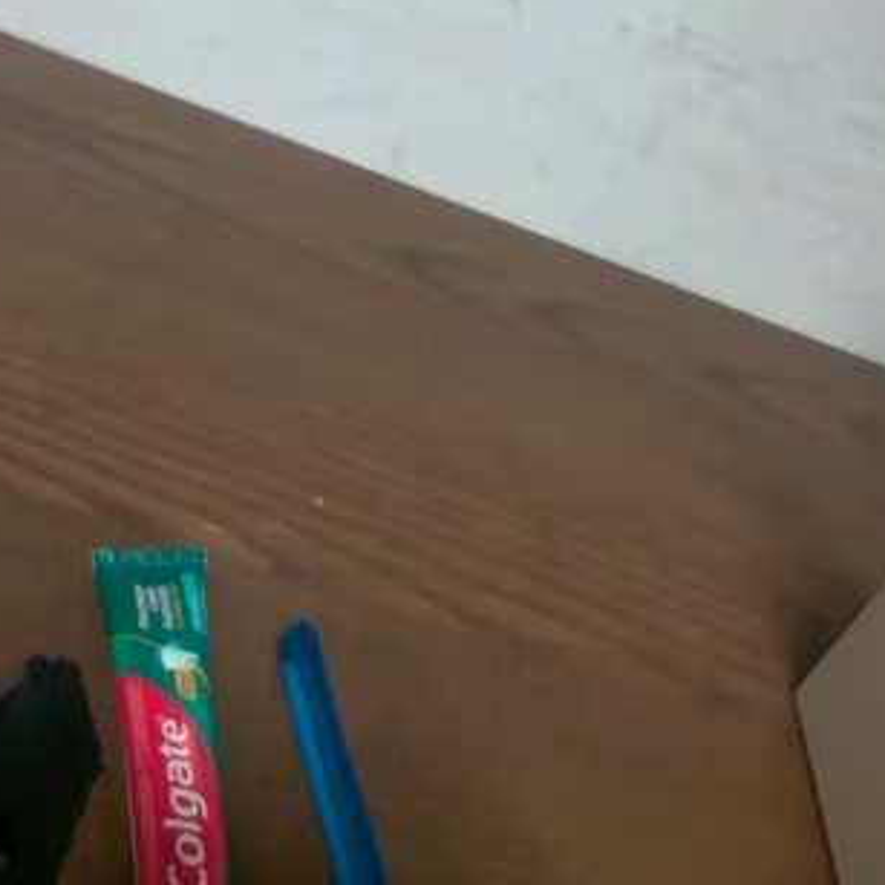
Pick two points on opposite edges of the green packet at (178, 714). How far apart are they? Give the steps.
Physical size ≈ 2.4 cm
Endpoints: (121, 719), (216, 712)
Apparent size = sqrt((216 - 121)^2 + (719 - 712)^2) = 95 px
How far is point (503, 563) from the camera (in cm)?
36.1
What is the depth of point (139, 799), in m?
0.227
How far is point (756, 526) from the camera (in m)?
0.447
